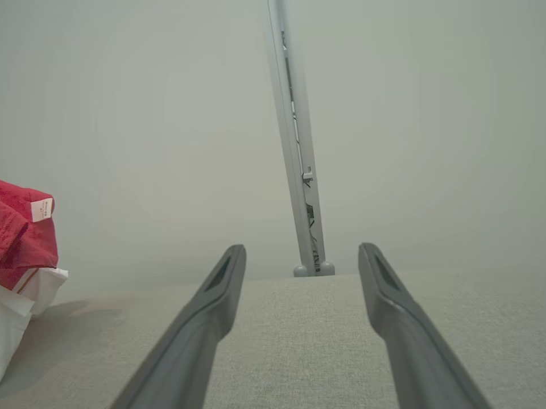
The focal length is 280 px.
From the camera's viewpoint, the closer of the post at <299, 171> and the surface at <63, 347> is the surface at <63, 347>.
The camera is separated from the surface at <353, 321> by 314 mm.
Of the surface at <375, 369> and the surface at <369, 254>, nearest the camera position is the surface at <369, 254>.
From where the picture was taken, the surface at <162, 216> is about 780 mm away.
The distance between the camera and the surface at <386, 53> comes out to 580 mm.
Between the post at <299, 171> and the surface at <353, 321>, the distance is 432 mm.
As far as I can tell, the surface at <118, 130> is 734 mm from the camera.
